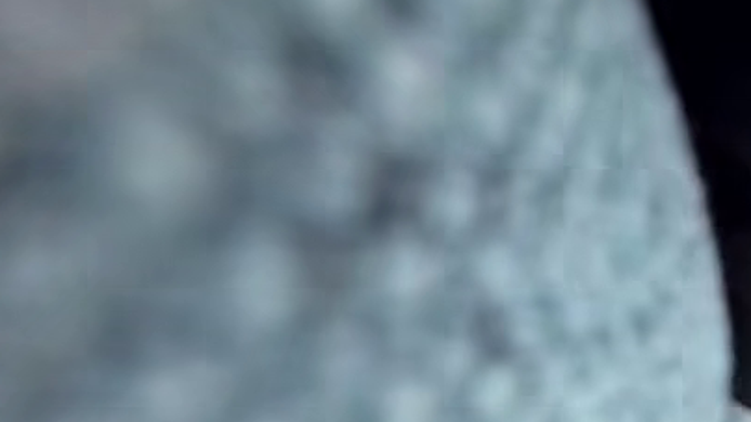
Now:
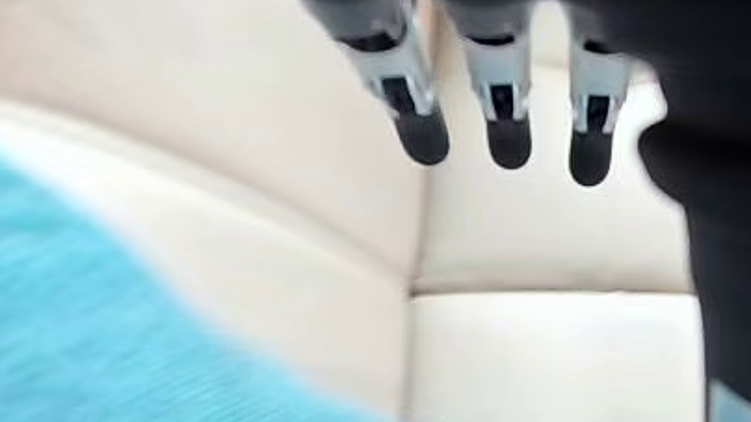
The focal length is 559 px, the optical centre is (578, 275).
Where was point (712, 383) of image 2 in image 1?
on the gripper
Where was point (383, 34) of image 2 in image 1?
moved
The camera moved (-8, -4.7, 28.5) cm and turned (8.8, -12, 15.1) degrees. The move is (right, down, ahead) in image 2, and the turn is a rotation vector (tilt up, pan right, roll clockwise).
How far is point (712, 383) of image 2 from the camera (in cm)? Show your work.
Same point in image 1: it moves with the camera, so can't triangulate
Depth by eye ≈ 7.1 cm
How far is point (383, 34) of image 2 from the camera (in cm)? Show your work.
Same point in image 1: it moved, so can't triangulate
Depth by eye ≈ 11.2 cm
